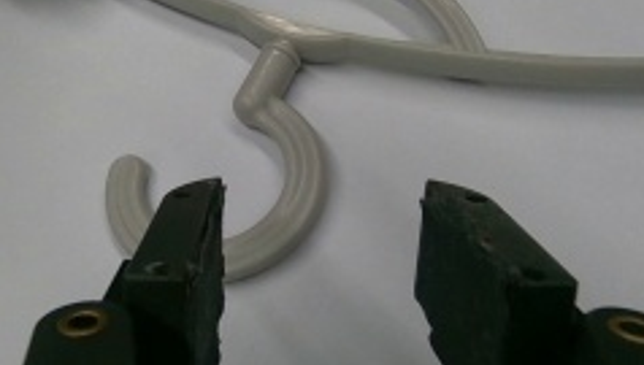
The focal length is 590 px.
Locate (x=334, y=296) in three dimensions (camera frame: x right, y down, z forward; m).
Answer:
(0.003, 0.030, 0.159)

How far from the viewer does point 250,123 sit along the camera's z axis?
0.617ft

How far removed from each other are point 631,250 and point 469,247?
105mm

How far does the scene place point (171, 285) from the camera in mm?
68

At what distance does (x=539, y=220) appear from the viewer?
17.1cm

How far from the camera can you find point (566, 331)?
7.3 centimetres

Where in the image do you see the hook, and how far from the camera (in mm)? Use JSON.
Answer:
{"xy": [301, 166], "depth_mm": 177}

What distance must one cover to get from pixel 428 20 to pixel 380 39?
1.00 inches

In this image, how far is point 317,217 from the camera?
0.17m

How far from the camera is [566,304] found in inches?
2.83

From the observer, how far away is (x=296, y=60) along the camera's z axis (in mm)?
200

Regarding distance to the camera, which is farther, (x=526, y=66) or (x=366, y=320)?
(x=526, y=66)

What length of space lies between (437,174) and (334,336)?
0.191ft

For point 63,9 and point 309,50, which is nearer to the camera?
point 309,50

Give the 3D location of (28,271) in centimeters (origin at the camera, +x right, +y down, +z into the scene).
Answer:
(-8.5, 2.6, 16.3)

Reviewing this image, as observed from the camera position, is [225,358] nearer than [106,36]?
Yes

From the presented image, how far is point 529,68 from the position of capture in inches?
7.62

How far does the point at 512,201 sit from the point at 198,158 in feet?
0.31
